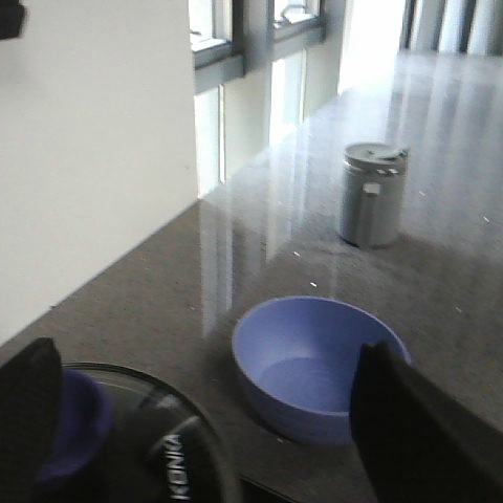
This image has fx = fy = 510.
Input: Does the lighter blue bowl located at (297, 345) appear on the left or right relative to the tool tip? Answer in a sentence.
Output: Measured against the claw, the lighter blue bowl located at (297, 345) lies right.
Input: How far away does the lighter blue bowl located at (297, 345) sit from the point where this was shot? Answer in a sentence.
Output: Measured from the camera, the lighter blue bowl located at (297, 345) is 509 millimetres away.
